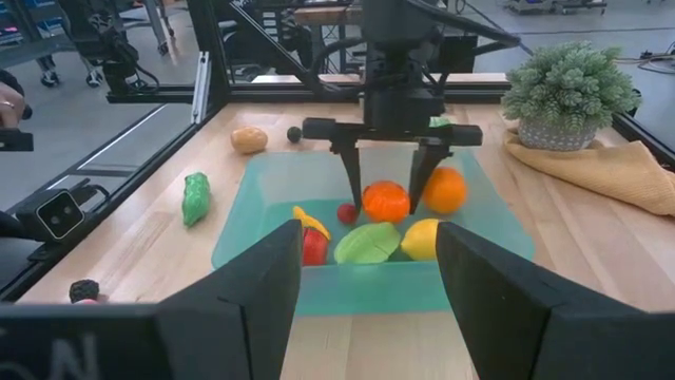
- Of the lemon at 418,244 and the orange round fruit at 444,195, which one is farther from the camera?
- The orange round fruit is further away.
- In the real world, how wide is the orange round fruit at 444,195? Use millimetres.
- I'd estimate 46 mm.
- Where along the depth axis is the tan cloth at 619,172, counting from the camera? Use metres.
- Its depth is about 0.404 m.
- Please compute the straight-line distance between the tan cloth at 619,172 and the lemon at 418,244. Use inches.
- roughly 11.3 in
